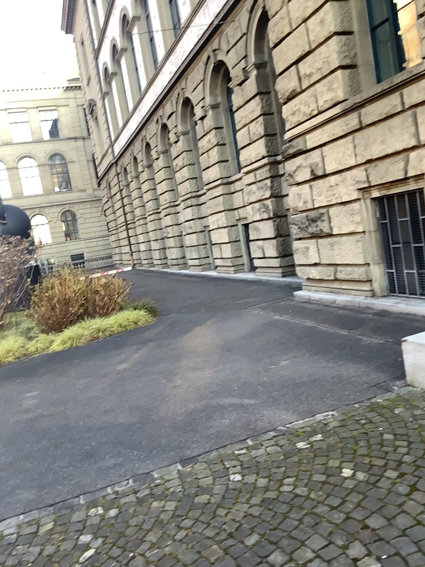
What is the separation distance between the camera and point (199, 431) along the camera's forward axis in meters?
3.92

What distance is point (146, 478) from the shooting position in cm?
330

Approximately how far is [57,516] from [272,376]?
8.43 feet

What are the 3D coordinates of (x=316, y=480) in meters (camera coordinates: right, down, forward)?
(0.64, 1.25, 2.87)

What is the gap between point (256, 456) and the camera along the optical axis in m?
3.32

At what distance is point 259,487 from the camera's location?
2914mm

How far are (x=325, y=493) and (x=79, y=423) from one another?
2.67 m

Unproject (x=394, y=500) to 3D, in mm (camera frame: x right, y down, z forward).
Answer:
(994, 1214, 2549)

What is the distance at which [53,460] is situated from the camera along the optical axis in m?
3.86

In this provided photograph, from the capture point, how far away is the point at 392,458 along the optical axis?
2971 mm

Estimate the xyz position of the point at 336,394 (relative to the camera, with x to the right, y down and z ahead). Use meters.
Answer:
(1.11, 1.04, 4.17)

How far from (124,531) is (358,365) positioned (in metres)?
2.84

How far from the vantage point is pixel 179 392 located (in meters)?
4.98

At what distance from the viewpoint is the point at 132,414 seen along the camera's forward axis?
14.9 ft

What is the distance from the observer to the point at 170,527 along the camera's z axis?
2682mm
